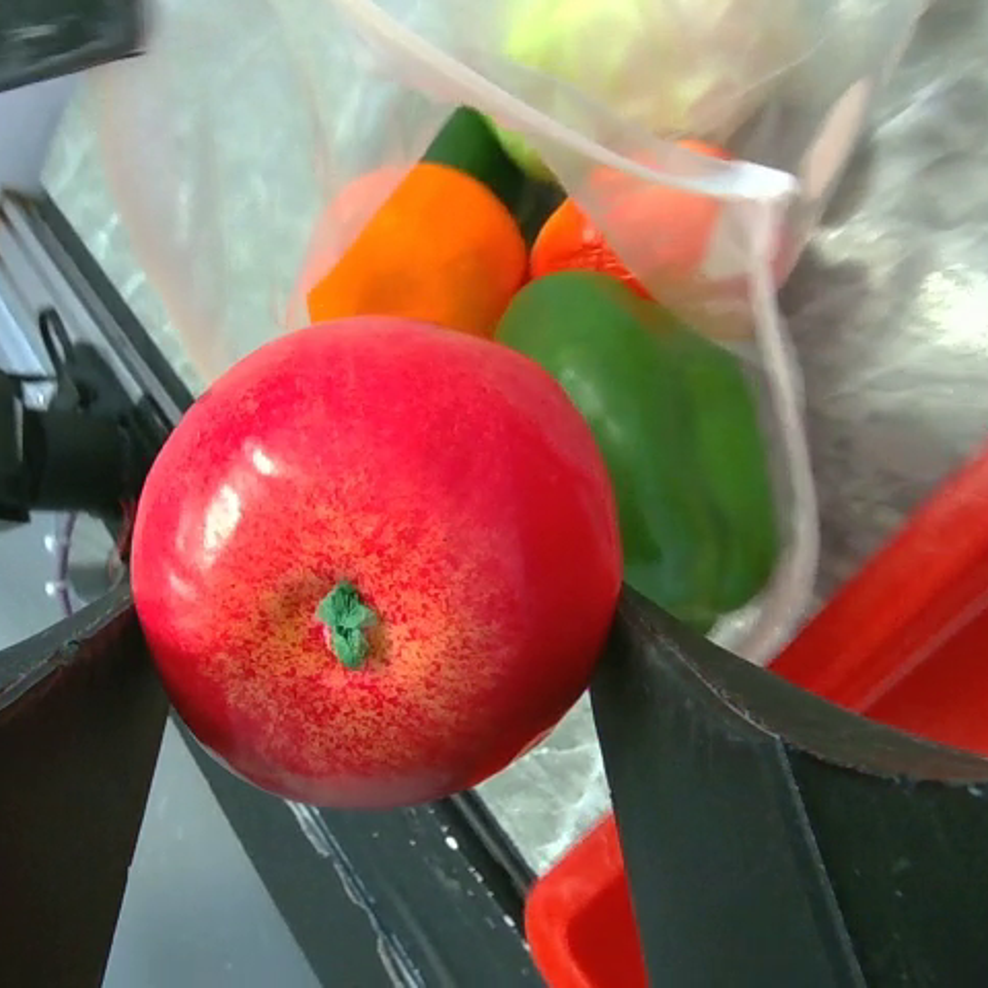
Question: Estimate the red fruit at (390, 482)'s real width, not how big it looks in the image.
Answer: 6.8 cm

Question: What's the distance to the red fruit at (390, 482) from the camera position?
Answer: 10.2 cm

Question: What's the range from the camera to the green pepper at (665, 402)?
Answer: 19.1 cm

